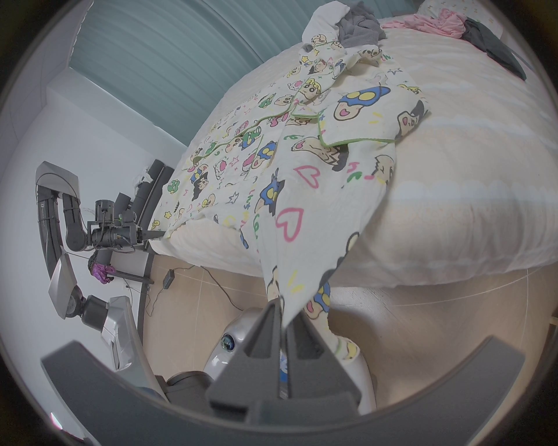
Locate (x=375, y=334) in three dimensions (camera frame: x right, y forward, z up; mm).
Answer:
(302, 353, -348)

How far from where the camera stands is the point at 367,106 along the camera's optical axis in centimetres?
10.1

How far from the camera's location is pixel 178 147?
1.857 metres

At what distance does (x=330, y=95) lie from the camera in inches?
6.95

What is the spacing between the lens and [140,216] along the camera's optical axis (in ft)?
4.744

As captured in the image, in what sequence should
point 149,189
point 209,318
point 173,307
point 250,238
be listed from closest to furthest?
point 250,238 → point 209,318 → point 173,307 → point 149,189

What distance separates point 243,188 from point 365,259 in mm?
169

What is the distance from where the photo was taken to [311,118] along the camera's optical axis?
14.8 centimetres

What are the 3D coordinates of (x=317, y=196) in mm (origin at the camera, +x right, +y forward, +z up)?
(27, 102, 18)

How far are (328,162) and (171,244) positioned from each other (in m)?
0.421

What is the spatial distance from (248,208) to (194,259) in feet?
0.813

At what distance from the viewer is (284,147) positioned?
0.441 feet

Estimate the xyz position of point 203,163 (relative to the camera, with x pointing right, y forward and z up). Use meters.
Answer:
(-0.187, 0.337, 0.149)

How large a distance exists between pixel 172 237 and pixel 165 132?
2.351 meters

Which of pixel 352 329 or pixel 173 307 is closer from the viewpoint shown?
pixel 352 329

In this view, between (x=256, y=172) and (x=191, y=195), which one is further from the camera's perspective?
(x=191, y=195)

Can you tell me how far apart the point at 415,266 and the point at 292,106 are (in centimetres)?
27.4

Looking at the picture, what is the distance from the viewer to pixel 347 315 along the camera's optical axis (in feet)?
1.402

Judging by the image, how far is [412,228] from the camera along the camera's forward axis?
88mm

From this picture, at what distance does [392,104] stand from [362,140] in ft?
0.168

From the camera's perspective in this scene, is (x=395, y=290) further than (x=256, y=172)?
Yes

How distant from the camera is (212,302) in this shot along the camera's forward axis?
769 millimetres

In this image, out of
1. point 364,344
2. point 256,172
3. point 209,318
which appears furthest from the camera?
point 209,318
